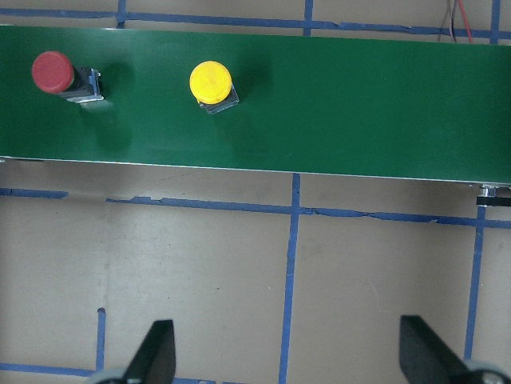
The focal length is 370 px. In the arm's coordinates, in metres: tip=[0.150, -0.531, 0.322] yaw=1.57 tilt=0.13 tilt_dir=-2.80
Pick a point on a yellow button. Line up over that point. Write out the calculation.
Yellow button: pixel (211, 81)
Spot straight below the gripper: (278, 244)
Error right in the picture: about -0.062 m
Error up in the picture: about 0.170 m
Picture right, in the arm's axes = (cos(yaw), sin(yaw)) = (cos(1.57), sin(1.57)) = (0.001, 1.000)
Picture up, in the arm's axes = (-sin(yaw), cos(yaw)) = (-1.000, 0.001)
Move = error right * picture right + error up * picture up = -0.062 * (0.001, 1.000) + 0.170 * (-1.000, 0.001) = (-0.170, -0.062) m
New position = tip + move = (0.150, -0.531) + (-0.170, -0.062) = (-0.020, -0.593) m
Distance to move = sqrt((-0.170)^2 + (-0.062)^2) = 0.181 m
Lined up before the move (within 0.02 m)? 0.181 >= 0.02, so no
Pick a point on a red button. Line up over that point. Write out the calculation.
Red button: pixel (53, 71)
Spot straight below the gripper: (278, 244)
Error right in the picture: about -0.211 m
Error up in the picture: about 0.181 m
Picture right, in the arm's axes = (cos(yaw), sin(yaw)) = (cos(1.57), sin(1.57)) = (0.001, 1.000)
Picture up, in the arm's axes = (-sin(yaw), cos(yaw)) = (-1.000, 0.001)
Move = error right * picture right + error up * picture up = -0.211 * (0.001, 1.000) + 0.181 * (-1.000, 0.001) = (-0.181, -0.211) m
New position = tip + move = (0.150, -0.531) + (-0.181, -0.211) = (-0.031, -0.742) m
Distance to move = sqrt((-0.181)^2 + (-0.211)^2) = 0.278 m
Lined up before the move (within 0.02 m)? 0.278 >= 0.02, so no
